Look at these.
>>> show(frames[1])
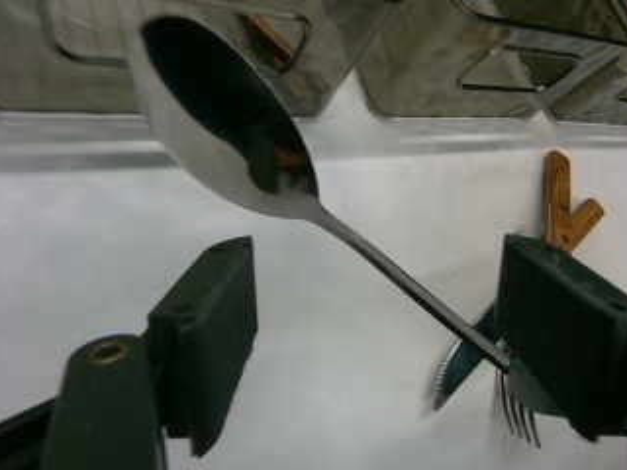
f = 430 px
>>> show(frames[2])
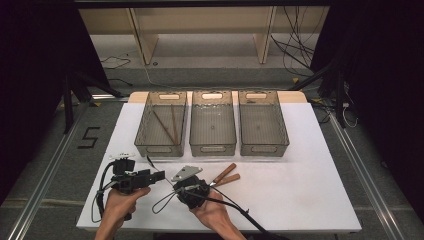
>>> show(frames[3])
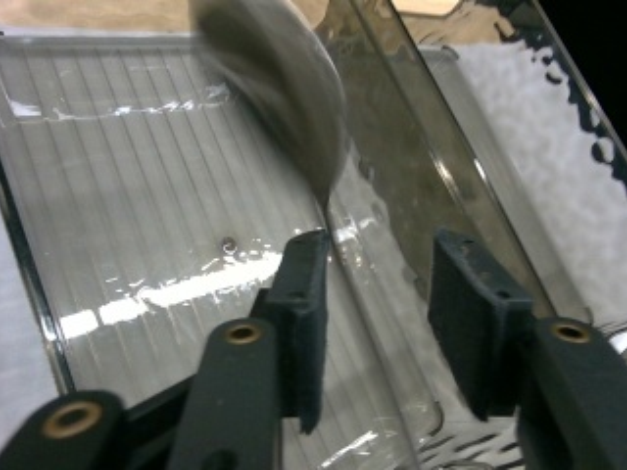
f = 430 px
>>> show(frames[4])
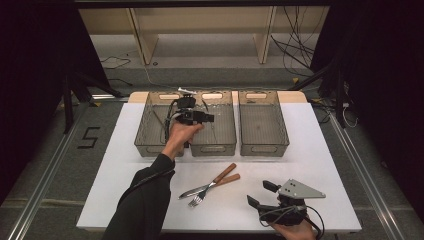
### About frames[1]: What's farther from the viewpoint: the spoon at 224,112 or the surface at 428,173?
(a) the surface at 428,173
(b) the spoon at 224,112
a

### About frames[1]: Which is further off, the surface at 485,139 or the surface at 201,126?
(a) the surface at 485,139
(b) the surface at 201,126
a

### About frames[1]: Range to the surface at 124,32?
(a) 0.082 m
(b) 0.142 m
b

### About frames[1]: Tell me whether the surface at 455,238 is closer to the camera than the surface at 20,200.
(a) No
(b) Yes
a

